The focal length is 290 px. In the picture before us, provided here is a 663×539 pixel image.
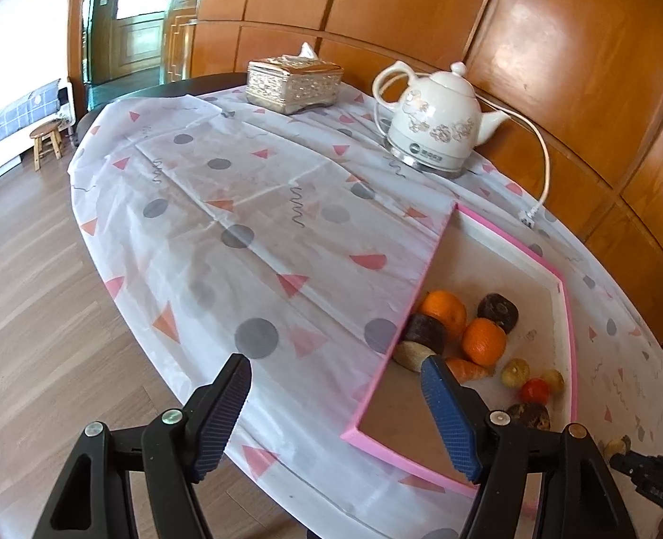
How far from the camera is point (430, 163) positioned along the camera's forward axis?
0.434 meters

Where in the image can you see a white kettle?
[437,120]

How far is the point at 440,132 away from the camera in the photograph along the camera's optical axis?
0.390 metres

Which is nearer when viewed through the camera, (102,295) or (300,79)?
(300,79)

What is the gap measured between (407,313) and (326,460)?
4.45 inches

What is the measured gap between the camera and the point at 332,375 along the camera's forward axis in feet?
0.616

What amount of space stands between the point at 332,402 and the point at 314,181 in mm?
255

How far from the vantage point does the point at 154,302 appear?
0.207m

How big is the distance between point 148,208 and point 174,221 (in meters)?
0.043

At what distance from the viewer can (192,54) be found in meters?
0.932

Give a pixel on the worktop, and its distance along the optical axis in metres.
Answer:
(115,106), 0.335 metres

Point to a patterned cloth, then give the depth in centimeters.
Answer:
(243, 244), 24.7 centimeters

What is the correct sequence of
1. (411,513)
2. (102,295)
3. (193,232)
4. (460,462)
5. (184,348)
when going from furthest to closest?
(102,295)
(193,232)
(184,348)
(411,513)
(460,462)

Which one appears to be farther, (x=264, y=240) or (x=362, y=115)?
(x=362, y=115)

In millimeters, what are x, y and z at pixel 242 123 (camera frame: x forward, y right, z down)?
(424, -147, -243)

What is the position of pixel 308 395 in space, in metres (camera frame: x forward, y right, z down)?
(0.176, -0.015, 0.081)

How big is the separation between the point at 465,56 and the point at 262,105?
419 mm

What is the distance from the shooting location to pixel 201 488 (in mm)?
464

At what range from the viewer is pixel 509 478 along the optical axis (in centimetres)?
4.5

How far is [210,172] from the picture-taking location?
1.028 feet

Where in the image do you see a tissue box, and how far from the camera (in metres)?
(292, 85), 0.447 metres

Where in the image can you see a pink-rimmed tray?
(570,329)
